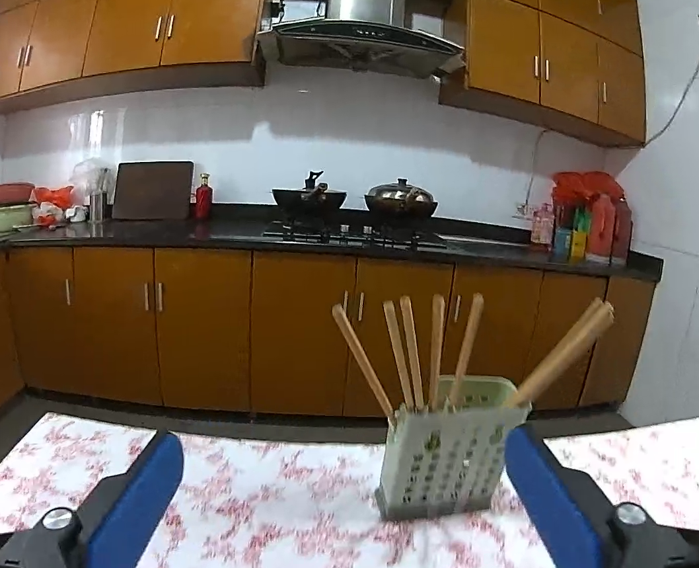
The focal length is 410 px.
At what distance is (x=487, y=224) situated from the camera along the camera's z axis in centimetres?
211.4

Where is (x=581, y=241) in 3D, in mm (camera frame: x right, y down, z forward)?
(1240, -248, 1934)

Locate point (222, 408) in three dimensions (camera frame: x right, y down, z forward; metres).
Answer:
(-0.528, 0.513, 1.583)

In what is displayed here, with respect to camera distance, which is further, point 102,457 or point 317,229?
point 317,229

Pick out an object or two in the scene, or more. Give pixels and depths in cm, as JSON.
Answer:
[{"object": "hob", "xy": [353, 231], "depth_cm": 166.9}]

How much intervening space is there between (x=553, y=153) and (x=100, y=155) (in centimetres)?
251.6

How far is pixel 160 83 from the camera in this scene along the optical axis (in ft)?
5.499

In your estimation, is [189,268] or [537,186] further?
[537,186]

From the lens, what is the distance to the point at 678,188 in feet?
4.976

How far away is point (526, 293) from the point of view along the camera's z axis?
63.24 inches

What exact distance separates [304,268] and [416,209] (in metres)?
0.552

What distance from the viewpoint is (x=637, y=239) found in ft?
6.047

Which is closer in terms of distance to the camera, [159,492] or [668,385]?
[159,492]

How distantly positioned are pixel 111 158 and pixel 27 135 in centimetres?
68.1

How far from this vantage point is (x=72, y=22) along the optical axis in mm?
1302

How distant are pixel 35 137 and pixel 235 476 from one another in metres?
2.416

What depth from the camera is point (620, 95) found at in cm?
165.5

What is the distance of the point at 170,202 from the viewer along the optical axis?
6.094ft
